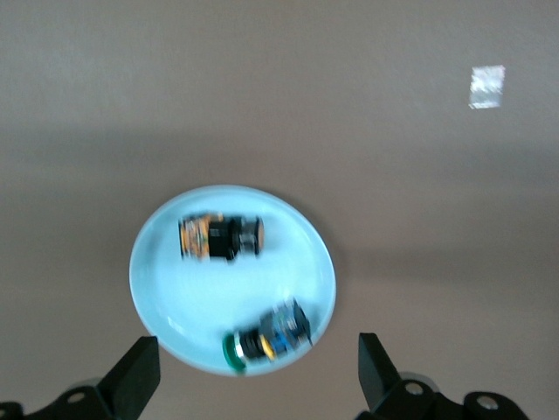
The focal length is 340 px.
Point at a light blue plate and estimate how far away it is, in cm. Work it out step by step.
Pixel: (190, 301)
Edge pixels: (138, 311), (321, 240)
Span in the image = √((321 − 138)² + (311 − 240)²) = 196 px
Real span ≈ 18.2 cm
Depth = focal length × real span / span in the image = 340 × 18.2 / 196 = 31.6 cm
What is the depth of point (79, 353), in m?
0.35
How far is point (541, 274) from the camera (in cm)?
30.9
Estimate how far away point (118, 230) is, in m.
0.31
